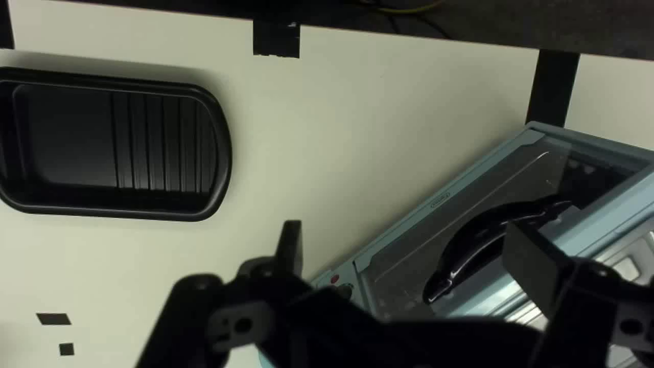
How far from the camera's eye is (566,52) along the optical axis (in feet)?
1.41

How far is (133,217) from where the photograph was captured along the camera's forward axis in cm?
42.7

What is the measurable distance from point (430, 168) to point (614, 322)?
14.95 inches

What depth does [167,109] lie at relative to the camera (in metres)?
0.41

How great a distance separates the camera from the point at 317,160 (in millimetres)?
447

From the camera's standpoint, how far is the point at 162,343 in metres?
0.09

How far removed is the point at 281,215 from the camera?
1.528 ft

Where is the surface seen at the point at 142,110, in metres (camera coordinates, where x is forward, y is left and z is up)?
(0.407, 0.202, 0.081)

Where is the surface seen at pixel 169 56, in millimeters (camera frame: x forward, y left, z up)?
(401, 170, 138)

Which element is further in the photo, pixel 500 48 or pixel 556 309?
pixel 500 48

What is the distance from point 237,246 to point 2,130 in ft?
0.91

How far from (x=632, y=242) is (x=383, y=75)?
0.897 ft

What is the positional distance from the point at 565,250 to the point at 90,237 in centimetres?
49.8

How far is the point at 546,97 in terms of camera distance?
442 mm

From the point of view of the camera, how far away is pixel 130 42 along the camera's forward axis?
15.51 inches

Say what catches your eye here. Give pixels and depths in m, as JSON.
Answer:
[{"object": "door handle", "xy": [474, 240], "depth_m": 0.289}]

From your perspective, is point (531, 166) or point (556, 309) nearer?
point (556, 309)

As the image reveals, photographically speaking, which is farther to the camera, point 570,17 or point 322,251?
point 570,17
